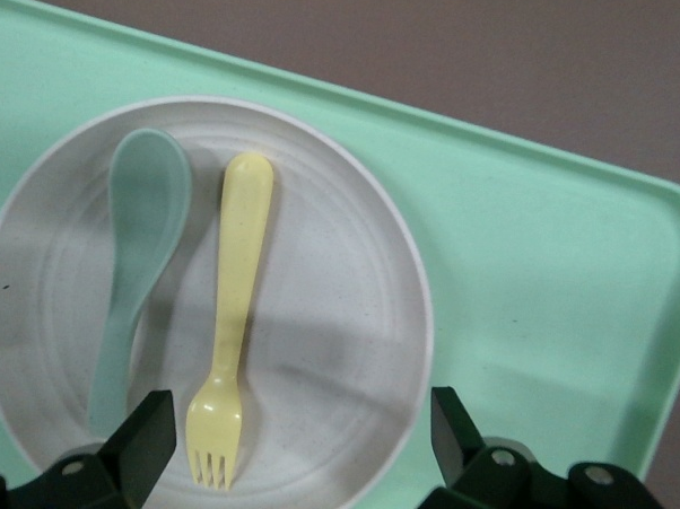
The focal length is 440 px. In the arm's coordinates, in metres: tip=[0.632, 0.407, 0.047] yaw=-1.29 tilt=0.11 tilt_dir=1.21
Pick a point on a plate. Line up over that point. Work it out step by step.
Plate: pixel (338, 356)
Going straight down, the gripper lands at: (317, 362)
Gap right in the image ≈ 0.009 m
Gap up in the image ≈ 0.003 m
Image right, in the arm's axes = (cos(yaw), sin(yaw)) = (cos(-1.29), sin(-1.29)) = (0.277, -0.961)
Image up, in the arm's axes = (-sin(yaw), cos(yaw)) = (0.961, 0.277)
Move = gap right × image right + gap up × image up = 0.009 × (0.277, -0.961) + 0.003 × (0.961, 0.277) = (0.005, -0.008) m
Goal = tip + move = (0.632, 0.407) + (0.005, -0.008) = (0.637, 0.399) m
Distance to move = √(0.005² + (-0.008)²) = 0.009 m
Lined up before the move (within 0.02 m)? 0.009 < 0.02, so yes
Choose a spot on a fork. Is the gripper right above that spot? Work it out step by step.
Fork: pixel (215, 407)
Going straight down, the gripper lands at: (317, 362)
Gap right in the image ≈ -0.047 m
Gap up in the image ≈ -0.019 m
Image right, in the arm's axes = (cos(yaw), sin(yaw)) = (cos(-1.29), sin(-1.29)) = (0.277, -0.961)
Image up, in the arm's axes = (-sin(yaw), cos(yaw)) = (0.961, 0.277)
Move = gap right × image right + gap up × image up = -0.047 × (0.277, -0.961) + (-0.019) × (0.961, 0.277) = (-0.031, 0.040) m
Goal = tip + move = (0.632, 0.407) + (-0.031, 0.040) = (0.601, 0.447) m
Distance to move = √((-0.031)² + 0.040²) = 0.051 m
Lined up (within 0.02 m)? 0.051 ≥ 0.02, so no
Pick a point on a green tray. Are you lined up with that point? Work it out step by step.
Green tray: pixel (554, 252)
Going straight down, the gripper lands at: (317, 362)
Gap right in the image ≈ 0.107 m
Gap up in the image ≈ 0.051 m
Image right, in the arm's axes = (cos(yaw), sin(yaw)) = (cos(-1.29), sin(-1.29)) = (0.277, -0.961)
Image up, in the arm's axes = (-sin(yaw), cos(yaw)) = (0.961, 0.277)
Move = gap right × image right + gap up × image up = 0.107 × (0.277, -0.961) + 0.051 × (0.961, 0.277) = (0.079, -0.089) m
Goal = tip + move = (0.632, 0.407) + (0.079, -0.089) = (0.711, 0.318) m
Distance to move = √(0.079² + (-0.089)²) = 0.119 m
Lined up (within 0.02 m)? 0.119 ≥ 0.02, so no
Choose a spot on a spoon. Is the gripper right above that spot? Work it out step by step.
Spoon: pixel (150, 175)
Going straight down, the gripper lands at: (317, 362)
Gap right in the image ≈ -0.068 m
Gap up in the image ≈ 0.087 m
Image right, in the arm's axes = (cos(yaw), sin(yaw)) = (cos(-1.29), sin(-1.29)) = (0.277, -0.961)
Image up, in the arm's axes = (-sin(yaw), cos(yaw)) = (0.961, 0.277)
Move = gap right × image right + gap up × image up = -0.068 × (0.277, -0.961) + 0.087 × (0.961, 0.277) = (0.065, 0.089) m
Goal = tip + move = (0.632, 0.407) + (0.065, 0.089) = (0.697, 0.496) m
Distance to move = √(0.065² + 0.089²) = 0.110 m
Lined up (within 0.02 m)? 0.110 ≥ 0.02, so no
